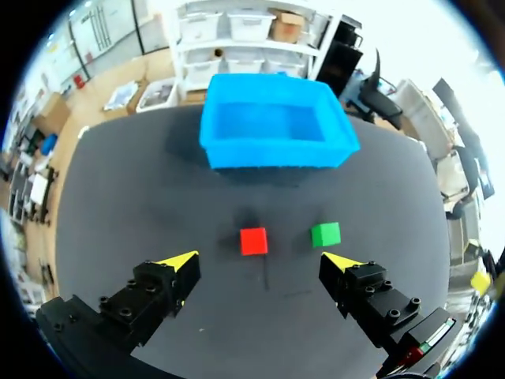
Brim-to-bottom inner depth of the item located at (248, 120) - 6.8 cm
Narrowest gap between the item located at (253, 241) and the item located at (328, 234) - 7.2 cm
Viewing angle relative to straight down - 22°
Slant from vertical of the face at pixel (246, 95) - 5°
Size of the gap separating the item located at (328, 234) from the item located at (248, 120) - 9.4 cm
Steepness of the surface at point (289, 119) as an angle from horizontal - 2°
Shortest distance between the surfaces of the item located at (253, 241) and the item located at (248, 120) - 9.2 cm
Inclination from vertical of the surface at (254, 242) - 89°
